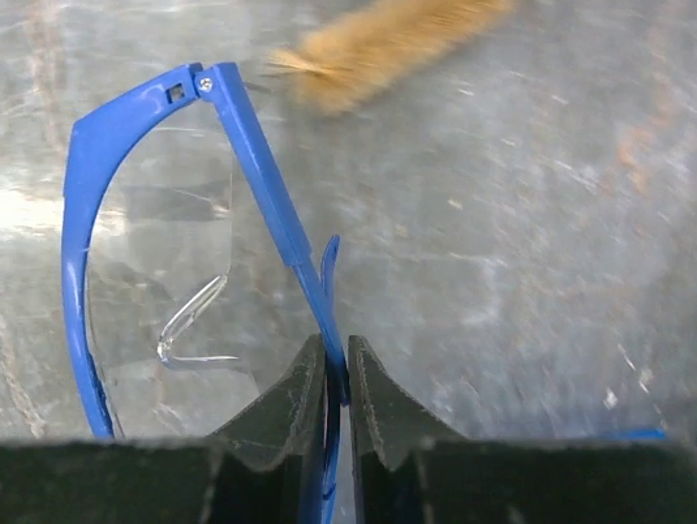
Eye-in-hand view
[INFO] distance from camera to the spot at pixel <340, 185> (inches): 7.8
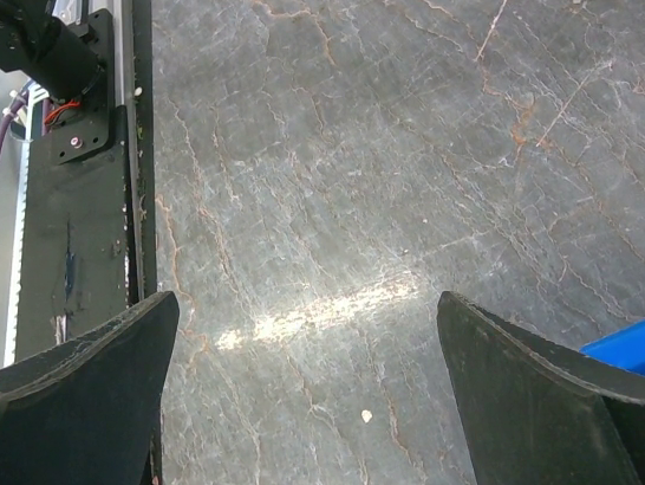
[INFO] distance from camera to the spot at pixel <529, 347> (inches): 3.9
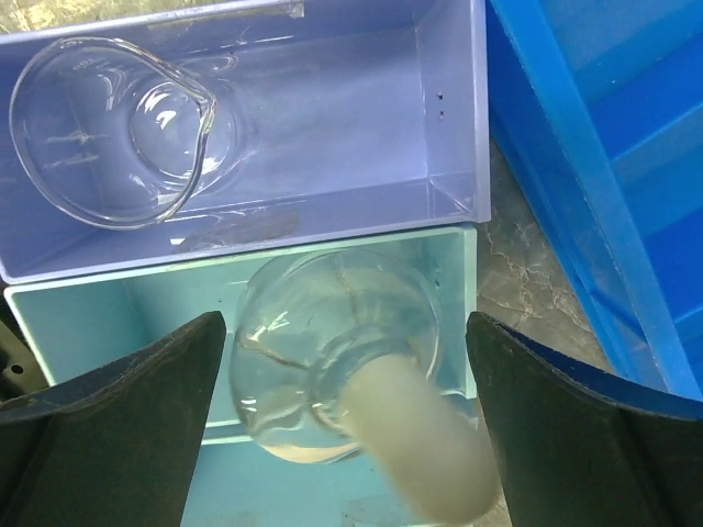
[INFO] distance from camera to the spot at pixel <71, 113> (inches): 7.4
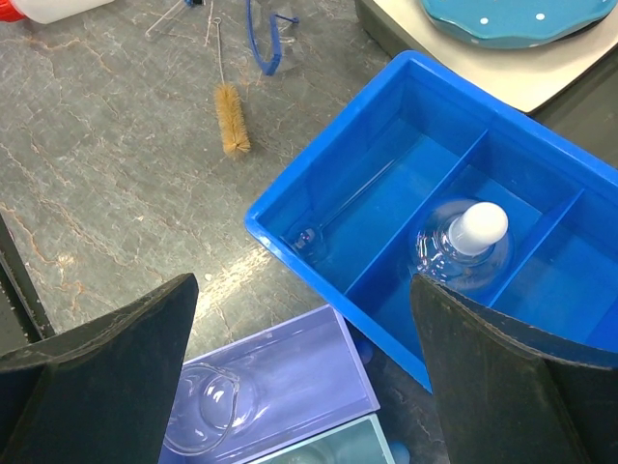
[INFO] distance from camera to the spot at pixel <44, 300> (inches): 14.4
